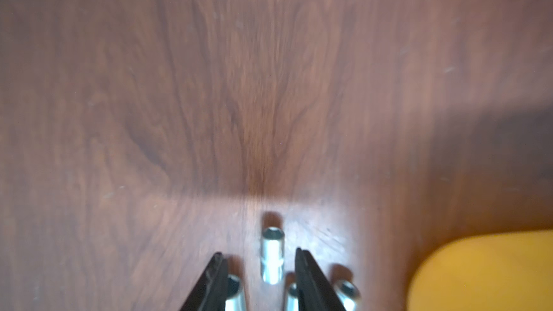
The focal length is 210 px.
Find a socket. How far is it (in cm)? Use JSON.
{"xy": [272, 256], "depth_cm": 12.6}
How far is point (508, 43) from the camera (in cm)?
11.1
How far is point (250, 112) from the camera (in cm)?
12.1
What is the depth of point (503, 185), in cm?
12.0
